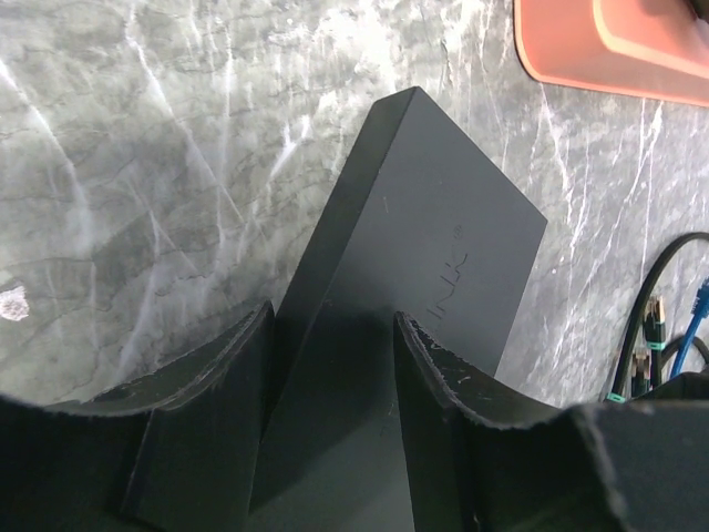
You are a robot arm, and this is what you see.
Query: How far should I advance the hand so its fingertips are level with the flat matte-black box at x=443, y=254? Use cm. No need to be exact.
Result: 3 cm
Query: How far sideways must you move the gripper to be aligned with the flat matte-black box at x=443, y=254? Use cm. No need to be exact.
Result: 4 cm right
